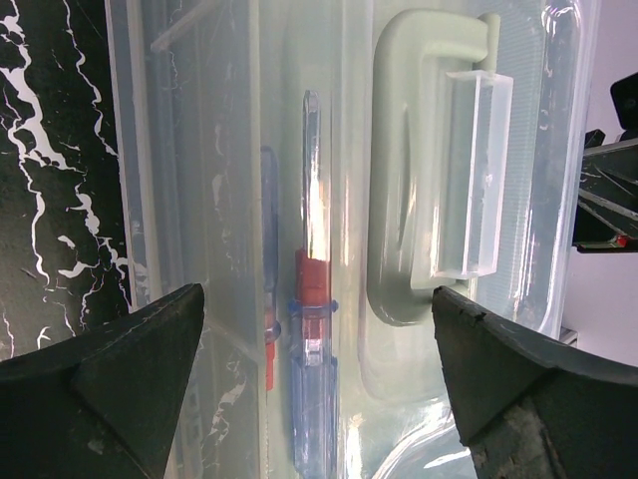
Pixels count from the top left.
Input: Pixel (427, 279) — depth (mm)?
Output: approx. 152 millimeters
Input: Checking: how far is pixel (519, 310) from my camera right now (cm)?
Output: approx. 20.7 centimeters
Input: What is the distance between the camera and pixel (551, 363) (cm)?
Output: approx. 7.5 centimeters
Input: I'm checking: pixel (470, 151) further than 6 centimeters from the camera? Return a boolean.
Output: true
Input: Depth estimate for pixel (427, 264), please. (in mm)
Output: approx. 151 millimeters
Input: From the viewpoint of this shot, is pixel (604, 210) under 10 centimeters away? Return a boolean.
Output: false
